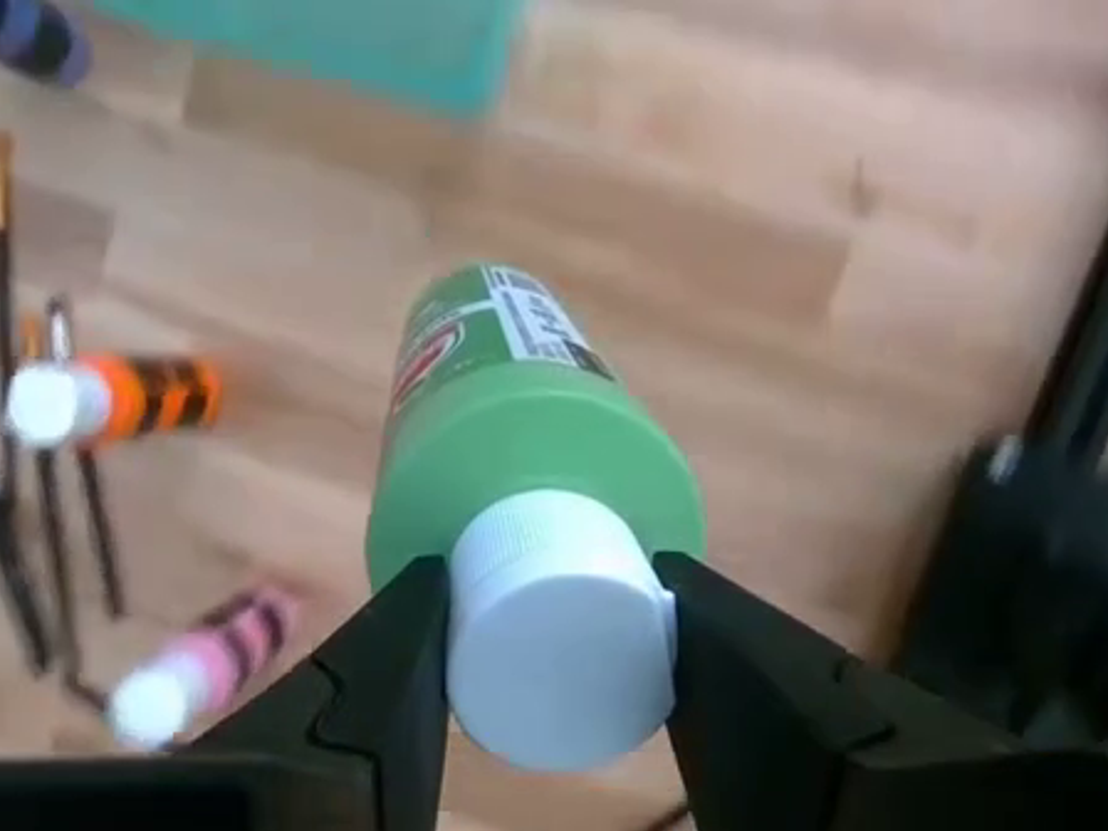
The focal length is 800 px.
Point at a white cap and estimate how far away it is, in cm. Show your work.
Location: (560, 629)
Edge pixels: (561, 490), (561, 770)
Span in the image = 770 - 490 = 280 px
Real span ≈ 3.2 cm
Distance = focal length × real span / span in the image = 800 × 3.2 / 280 = 9.1 cm
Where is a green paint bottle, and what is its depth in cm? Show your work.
Location: (537, 490)
Edge pixels: (376, 491), (704, 552)
Span in the image = √((704 - 376)² + (552 - 491)²) = 334 px
Real span ≈ 4.5 cm
Distance = focal length × real span / span in the image = 800 × 4.5 / 334 = 10.8 cm
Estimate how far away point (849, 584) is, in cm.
32.8
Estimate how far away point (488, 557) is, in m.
0.09
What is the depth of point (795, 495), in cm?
32.8
